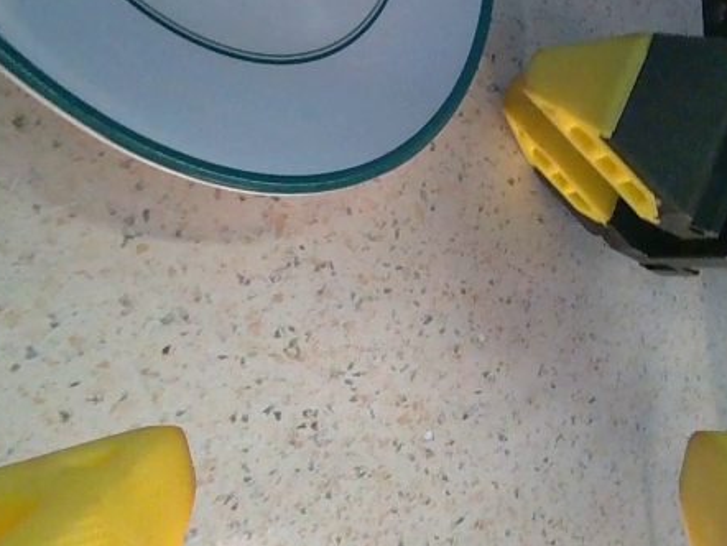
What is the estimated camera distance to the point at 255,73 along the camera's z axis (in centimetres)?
16.5

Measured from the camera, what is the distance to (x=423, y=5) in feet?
0.66

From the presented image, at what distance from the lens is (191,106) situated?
148 mm

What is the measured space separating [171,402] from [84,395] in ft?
0.07

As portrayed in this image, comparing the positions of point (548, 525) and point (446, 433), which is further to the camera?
point (548, 525)

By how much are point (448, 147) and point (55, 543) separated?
0.593 feet

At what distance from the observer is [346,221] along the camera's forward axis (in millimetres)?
193

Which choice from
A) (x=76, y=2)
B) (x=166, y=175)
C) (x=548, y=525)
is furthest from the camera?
(x=548, y=525)

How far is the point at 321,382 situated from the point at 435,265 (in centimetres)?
5.8

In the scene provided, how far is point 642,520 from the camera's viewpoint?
0.32 m

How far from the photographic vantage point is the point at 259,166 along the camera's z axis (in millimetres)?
153

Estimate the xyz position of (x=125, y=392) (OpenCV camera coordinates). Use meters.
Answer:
(-0.053, 0.027, 0.151)

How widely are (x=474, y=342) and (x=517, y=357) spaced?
0.091ft

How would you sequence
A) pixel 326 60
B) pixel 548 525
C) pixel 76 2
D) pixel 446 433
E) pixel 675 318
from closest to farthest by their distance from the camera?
pixel 76 2
pixel 326 60
pixel 446 433
pixel 548 525
pixel 675 318

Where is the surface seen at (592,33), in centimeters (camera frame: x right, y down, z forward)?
(11.0, -11.5, 29.2)

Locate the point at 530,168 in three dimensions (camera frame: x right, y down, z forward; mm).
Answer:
(68, -43, 255)

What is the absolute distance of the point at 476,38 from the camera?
205mm

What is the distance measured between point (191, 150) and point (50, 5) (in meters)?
0.04

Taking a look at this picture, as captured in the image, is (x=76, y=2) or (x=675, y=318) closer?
(x=76, y=2)

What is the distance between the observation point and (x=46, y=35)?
0.13 m

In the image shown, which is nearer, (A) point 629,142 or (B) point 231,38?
(B) point 231,38

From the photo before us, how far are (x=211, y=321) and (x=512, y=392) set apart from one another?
13.0 cm

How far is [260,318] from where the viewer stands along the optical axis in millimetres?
174
